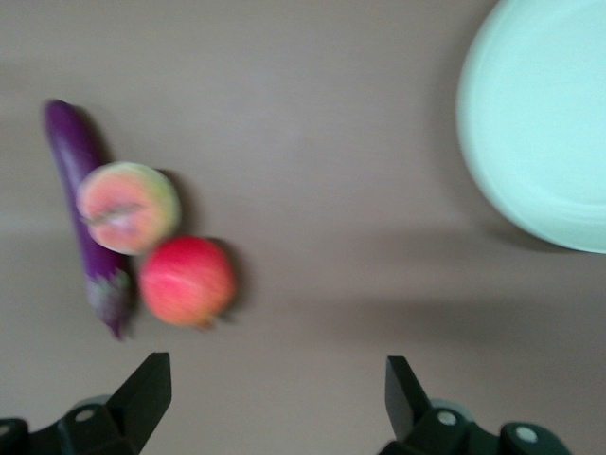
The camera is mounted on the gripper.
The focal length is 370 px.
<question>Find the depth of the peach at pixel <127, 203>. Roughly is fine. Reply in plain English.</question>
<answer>The depth of the peach at pixel <127, 203> is 307 mm.</answer>
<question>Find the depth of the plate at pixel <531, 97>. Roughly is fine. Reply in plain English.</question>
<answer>The depth of the plate at pixel <531, 97> is 290 mm.</answer>
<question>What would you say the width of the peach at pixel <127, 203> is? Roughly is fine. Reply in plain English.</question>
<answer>The real-world width of the peach at pixel <127, 203> is close to 78 mm.</answer>
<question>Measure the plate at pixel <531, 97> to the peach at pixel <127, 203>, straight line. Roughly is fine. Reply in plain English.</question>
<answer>The vector from the plate at pixel <531, 97> to the peach at pixel <127, 203> has a length of 341 mm.</answer>
